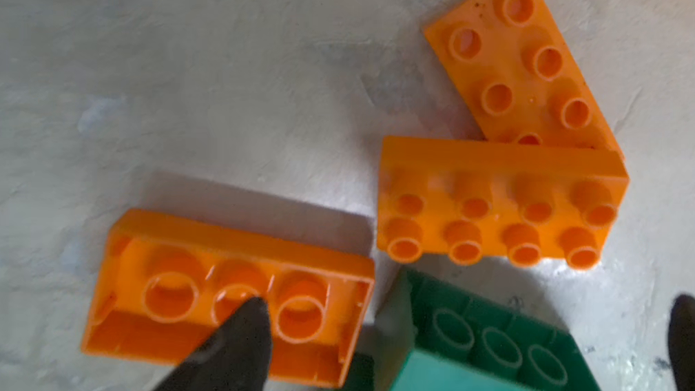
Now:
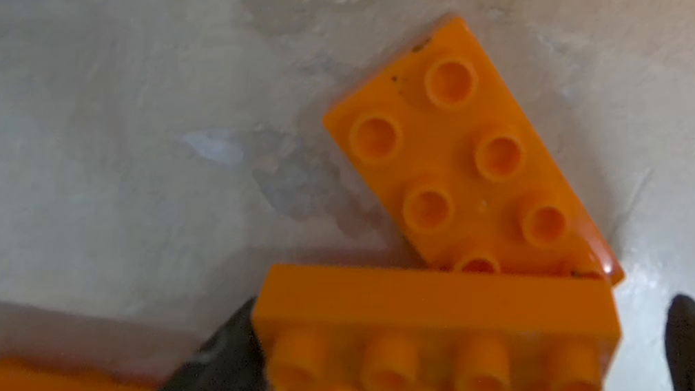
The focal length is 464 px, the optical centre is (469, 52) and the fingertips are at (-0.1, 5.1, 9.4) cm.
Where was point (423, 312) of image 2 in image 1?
[498, 163]
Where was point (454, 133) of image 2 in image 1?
[519, 44]
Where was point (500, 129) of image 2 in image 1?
[550, 43]
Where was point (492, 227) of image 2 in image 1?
[539, 114]
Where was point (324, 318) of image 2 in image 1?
[429, 166]
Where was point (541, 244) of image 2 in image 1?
[572, 127]
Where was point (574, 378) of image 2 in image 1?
[599, 205]
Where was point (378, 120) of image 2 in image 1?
[469, 31]
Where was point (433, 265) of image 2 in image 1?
[497, 139]
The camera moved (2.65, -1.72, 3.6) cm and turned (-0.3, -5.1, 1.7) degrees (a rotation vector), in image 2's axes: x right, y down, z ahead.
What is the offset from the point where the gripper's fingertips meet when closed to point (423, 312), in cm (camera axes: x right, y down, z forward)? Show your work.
In image 1: (498, 163)
Lens distortion: small
Without the rotation = (498, 163) rotated by (0.3, 5.1, -1.7) degrees = (543, 160)
Shift in y = 160 - 312 = -152 px
Pixels from centre = 160 - 52 = 108 px
Depth = (focal length * move down - pixels from centre * move ahead) / shift = (464 * (-1.72) - 108 * 3.6) / (-152) = (-798.08 - 388.8) / (-152) = -1186.88 / (-152) = 7.8 cm
Right of the camera ~ -0.8 cm
Down from the camera ~ 4.1 cm
From the fingertips = (right, down, depth) - fingertips = (-0.8, 4.1, 7.8) - (-0.1, 5.1, 9.4) = (-0.7, -1.0, -1.6) cm
Between the fingers? maybe
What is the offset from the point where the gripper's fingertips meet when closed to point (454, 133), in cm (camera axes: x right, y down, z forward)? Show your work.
In image 1: (519, 44)
Lens distortion: small
Without the rotation = (519, 44) rotated by (0.3, 5.1, -1.7) degrees = (561, 39)
Shift in x = 561 - 454 = 107 px
Pixels from centre = 561 - 469 = 92 px
Depth = (focal length * move right - pixels from centre * move ahead) / shift = (464 * 2.65 - 92 * 3.6) / 107 = (1229.6 - 331.2) / 107 = 898.4 / 107 = 8.4 cm
Right of the camera = (x - centre x) * depth / focal length = (454 - 469) * 8.4 / 464 = -0.3 cm
Down from the camera = (y - centre y) * depth / focal length = (133 - 52) * 8.4 / 464 = 1.5 cm
From the fingertips = (right, down, depth) - fingertips = (-0.3, 1.5, 8.4) - (-0.1, 5.1, 9.4) = (-0.2, -3.6, -1.0) cm
Between the fingers? no
